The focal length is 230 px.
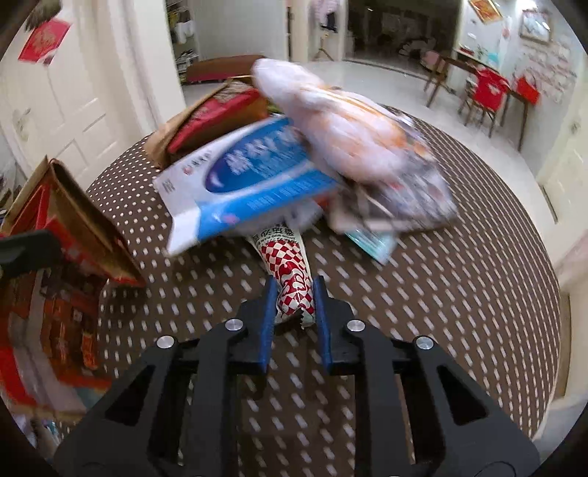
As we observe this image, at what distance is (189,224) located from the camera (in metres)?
0.137

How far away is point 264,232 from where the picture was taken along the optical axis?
0.143 meters

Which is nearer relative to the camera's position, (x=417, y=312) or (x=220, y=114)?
(x=417, y=312)

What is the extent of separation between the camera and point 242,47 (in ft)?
8.148

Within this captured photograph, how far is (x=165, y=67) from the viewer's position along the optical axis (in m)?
1.178

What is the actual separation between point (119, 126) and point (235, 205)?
1.980 m

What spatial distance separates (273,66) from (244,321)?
172mm

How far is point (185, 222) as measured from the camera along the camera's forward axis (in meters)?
0.139

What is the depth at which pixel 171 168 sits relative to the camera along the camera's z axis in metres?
0.153

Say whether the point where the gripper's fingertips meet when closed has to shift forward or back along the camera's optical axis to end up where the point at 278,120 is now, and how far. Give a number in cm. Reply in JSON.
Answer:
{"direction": "forward", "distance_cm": 3.6}

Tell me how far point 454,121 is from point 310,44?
2924 millimetres

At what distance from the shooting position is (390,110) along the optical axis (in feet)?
0.895

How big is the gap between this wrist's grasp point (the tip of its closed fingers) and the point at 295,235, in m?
0.035

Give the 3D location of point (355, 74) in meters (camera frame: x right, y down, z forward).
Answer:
(0.947, -2.381, 2.846)

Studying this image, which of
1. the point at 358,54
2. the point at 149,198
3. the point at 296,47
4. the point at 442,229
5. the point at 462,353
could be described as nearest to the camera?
the point at 462,353

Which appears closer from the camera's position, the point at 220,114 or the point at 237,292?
the point at 237,292

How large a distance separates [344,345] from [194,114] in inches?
7.48

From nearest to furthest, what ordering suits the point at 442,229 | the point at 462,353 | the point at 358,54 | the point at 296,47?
the point at 462,353
the point at 442,229
the point at 296,47
the point at 358,54

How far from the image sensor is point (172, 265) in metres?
0.143

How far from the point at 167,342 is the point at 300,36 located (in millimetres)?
4490

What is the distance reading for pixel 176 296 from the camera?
0.129m

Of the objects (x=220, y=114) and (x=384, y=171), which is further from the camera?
(x=220, y=114)

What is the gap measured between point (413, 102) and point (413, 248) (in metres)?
2.889

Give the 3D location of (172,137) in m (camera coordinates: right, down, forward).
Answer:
(-0.100, -0.075, 0.158)

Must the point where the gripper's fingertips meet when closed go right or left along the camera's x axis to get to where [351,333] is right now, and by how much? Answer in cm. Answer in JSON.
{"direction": "right", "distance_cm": 1.9}

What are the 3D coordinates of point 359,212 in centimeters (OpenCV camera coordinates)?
(4.3, -1.0, 14.5)

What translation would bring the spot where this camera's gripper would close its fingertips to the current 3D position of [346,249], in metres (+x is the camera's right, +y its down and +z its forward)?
(0.033, -0.023, 0.018)
